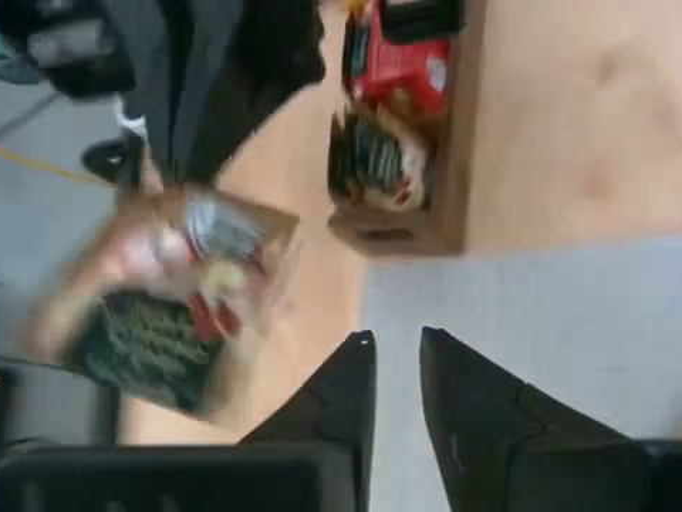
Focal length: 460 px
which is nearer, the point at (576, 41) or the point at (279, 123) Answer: The point at (576, 41).
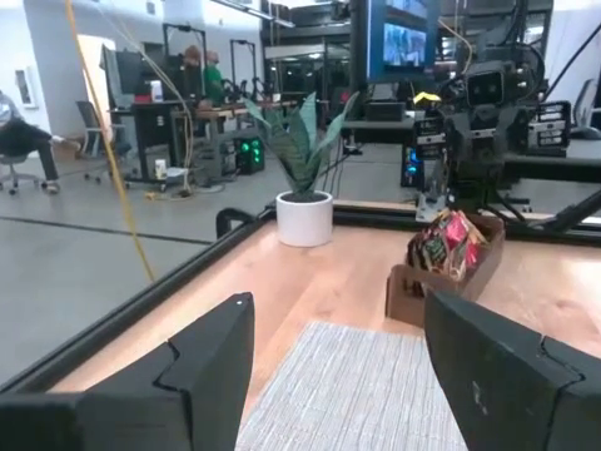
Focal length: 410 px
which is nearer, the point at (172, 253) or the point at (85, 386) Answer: The point at (85, 386).
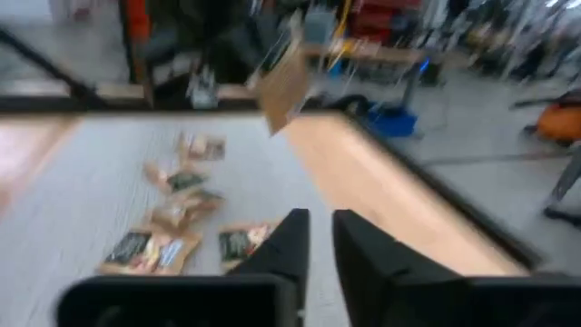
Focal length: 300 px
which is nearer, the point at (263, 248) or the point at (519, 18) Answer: The point at (263, 248).
